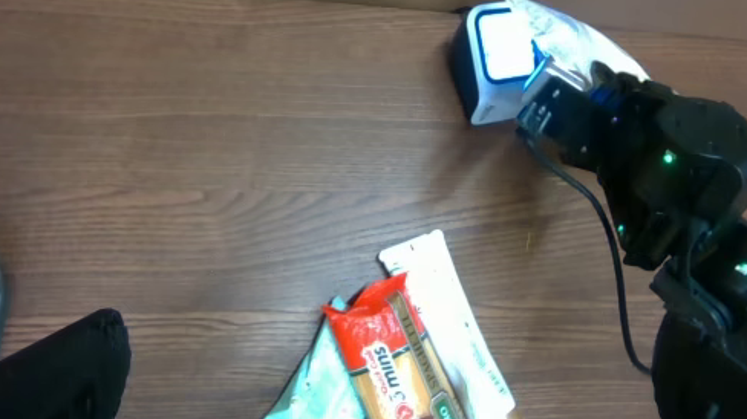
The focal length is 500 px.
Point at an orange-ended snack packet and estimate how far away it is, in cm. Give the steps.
Position in the image: (400, 380)
Opposite edges: (356, 386), (434, 353)
Size in the image = sqrt((434 - 356)**2 + (386 - 353)**2) = 85 px
Physical size ~ 7.8 cm
Distance from the camera = focal length * physical size / size in the image = 500 * 7.8 / 85 = 45.9 cm
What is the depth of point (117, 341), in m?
0.089
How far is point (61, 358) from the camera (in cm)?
7.2
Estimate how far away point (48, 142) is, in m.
0.509
